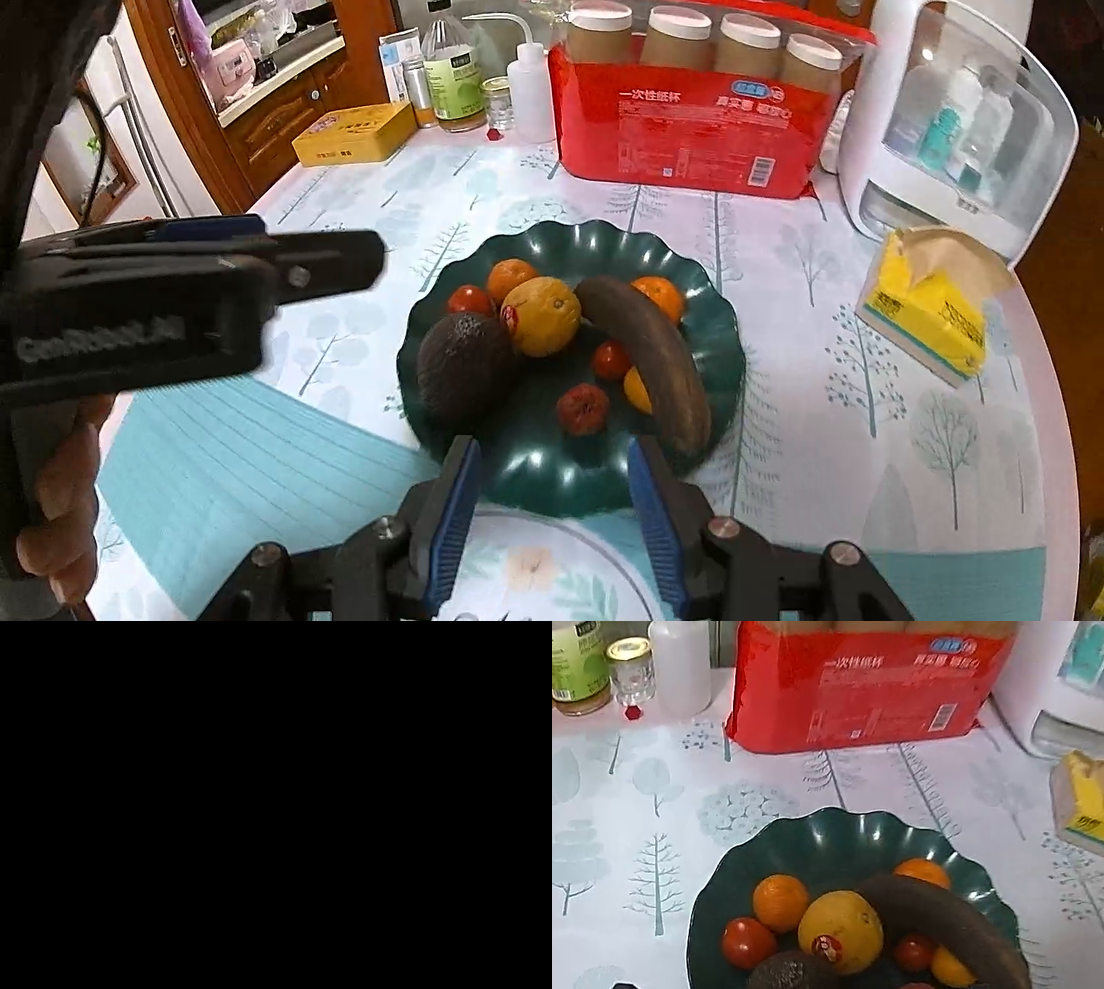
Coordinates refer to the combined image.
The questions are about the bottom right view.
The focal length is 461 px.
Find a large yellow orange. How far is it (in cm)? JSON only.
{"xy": [840, 930], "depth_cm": 27.4}
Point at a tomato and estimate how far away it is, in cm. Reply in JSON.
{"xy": [747, 941], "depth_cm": 29.5}
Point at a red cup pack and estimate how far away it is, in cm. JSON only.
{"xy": [859, 693], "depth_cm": 39.6}
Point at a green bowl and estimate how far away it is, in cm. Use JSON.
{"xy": [979, 880], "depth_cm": 34.9}
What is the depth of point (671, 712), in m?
0.475
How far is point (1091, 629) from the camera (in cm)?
43.9
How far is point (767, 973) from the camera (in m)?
0.254
